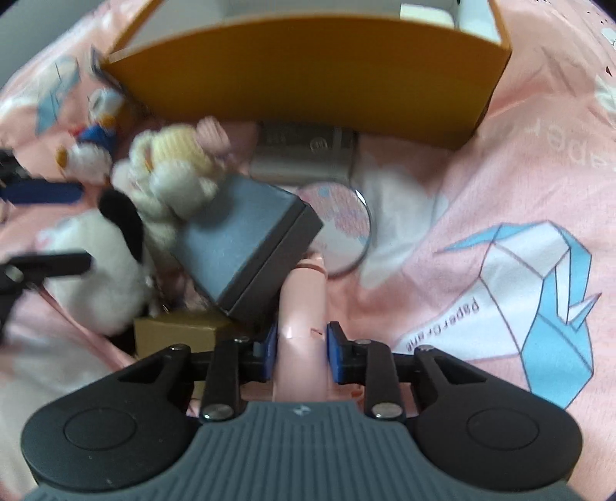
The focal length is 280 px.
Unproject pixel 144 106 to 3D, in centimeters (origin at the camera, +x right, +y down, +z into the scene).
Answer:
(-15.8, -15.3, 22.6)

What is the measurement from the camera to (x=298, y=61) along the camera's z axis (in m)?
0.148

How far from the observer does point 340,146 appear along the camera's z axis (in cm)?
21.8

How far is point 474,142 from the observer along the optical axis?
0.159 m

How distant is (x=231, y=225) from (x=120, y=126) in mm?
186

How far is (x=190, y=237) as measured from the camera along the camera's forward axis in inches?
6.74

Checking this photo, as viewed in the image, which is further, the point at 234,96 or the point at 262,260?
the point at 234,96

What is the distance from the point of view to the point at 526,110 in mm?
127

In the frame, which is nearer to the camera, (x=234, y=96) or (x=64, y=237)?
(x=64, y=237)

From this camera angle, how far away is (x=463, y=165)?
0.160 meters

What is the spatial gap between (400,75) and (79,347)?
27.1 cm

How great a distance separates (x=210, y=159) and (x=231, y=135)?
0.263ft

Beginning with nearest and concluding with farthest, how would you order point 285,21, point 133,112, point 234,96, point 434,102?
point 285,21 → point 434,102 → point 234,96 → point 133,112

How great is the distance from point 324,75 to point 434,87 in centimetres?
6.9

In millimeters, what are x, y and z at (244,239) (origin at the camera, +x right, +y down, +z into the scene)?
(-31, -11, 151)

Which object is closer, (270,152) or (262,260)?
(262,260)

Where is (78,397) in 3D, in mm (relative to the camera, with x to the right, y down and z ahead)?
(-54, 33, 47)

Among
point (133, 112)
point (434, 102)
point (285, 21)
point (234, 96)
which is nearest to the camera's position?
point (285, 21)

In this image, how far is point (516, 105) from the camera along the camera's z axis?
0.458ft

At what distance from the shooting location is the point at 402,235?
18.2 cm

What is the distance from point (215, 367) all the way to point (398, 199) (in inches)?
6.52

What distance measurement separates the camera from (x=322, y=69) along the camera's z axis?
0.151 meters

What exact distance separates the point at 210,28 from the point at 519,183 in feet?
0.661
